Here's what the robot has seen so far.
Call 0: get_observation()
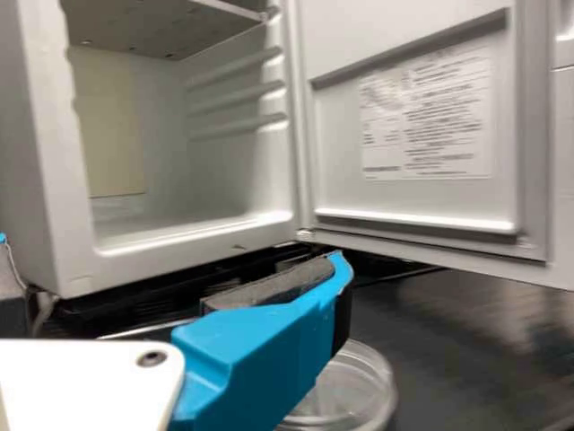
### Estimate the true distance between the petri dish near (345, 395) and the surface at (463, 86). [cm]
26.7

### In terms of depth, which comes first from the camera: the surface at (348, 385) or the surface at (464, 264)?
surface at (348, 385)

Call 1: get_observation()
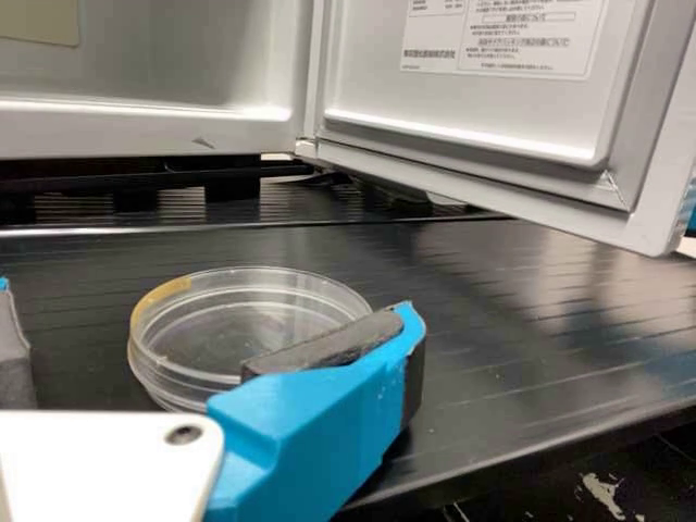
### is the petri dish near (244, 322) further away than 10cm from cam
yes

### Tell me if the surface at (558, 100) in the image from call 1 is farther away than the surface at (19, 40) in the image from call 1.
no

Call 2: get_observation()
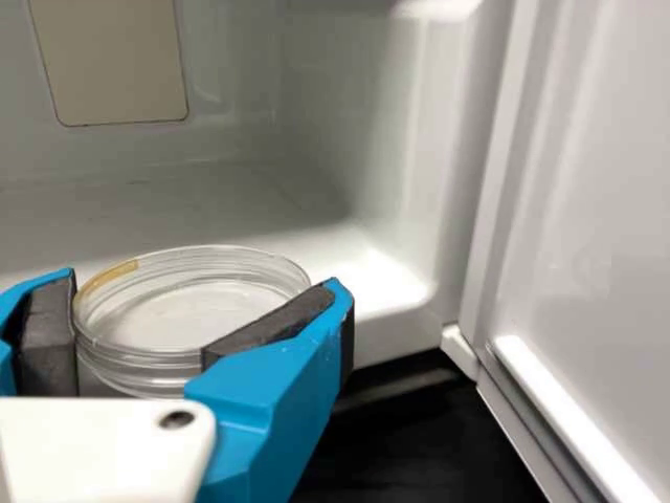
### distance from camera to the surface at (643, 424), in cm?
13.8

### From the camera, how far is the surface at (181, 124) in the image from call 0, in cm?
77.0

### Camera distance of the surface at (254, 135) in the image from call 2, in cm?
47.6

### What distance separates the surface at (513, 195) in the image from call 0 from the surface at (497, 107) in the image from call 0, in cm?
7.1

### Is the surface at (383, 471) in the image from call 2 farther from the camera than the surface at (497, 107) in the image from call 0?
no

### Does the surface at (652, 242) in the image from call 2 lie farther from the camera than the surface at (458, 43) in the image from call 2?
no

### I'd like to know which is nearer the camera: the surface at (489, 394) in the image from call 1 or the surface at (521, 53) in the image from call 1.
surface at (489, 394) in the image from call 1

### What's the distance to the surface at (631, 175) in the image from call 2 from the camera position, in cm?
13.4

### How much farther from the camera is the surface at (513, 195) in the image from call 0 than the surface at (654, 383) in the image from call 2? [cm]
18.7

